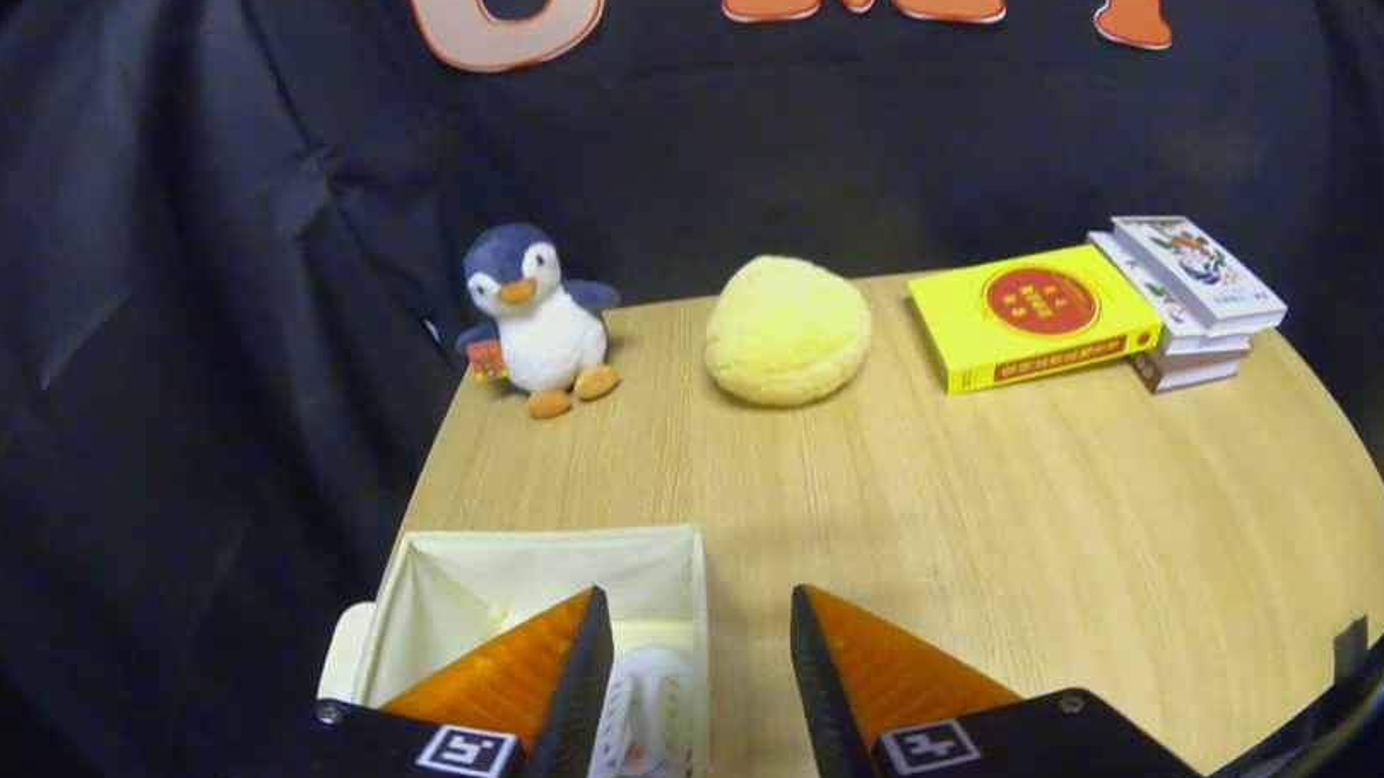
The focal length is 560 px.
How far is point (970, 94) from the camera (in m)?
0.560
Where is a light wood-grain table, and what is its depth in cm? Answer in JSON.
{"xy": [1005, 520], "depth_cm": 40.2}
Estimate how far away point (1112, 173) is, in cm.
58.5
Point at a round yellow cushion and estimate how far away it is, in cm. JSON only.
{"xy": [787, 329], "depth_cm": 49.0}
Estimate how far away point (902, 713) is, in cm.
7.9
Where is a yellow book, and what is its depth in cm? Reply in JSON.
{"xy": [1032, 315], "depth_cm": 51.3}
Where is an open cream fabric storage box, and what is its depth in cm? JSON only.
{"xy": [543, 589], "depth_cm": 32.0}
